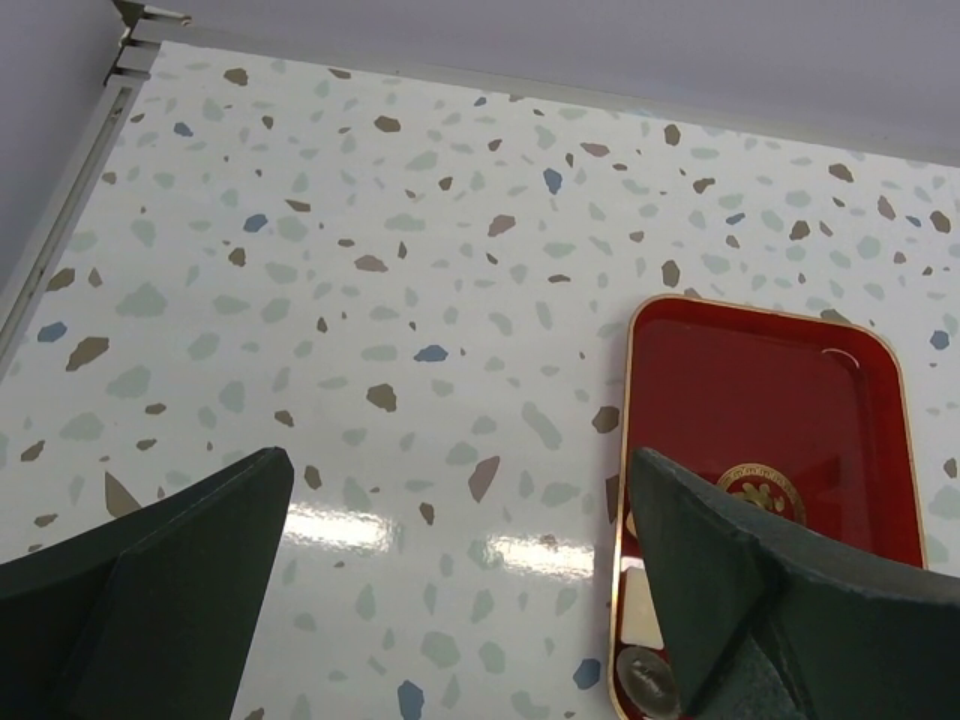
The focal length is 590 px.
- Sideways bump of the gold emblem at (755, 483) with the gripper: leading edge is right or left, camera view?
- Right
- Would a small pan to the left move the gold emblem closer to the edge of the picture?
- Yes
- With pixel x increasing to the right, is the red tray at (777, 405)'s x-coordinate minus the image centre's x positive or negative?
- Positive
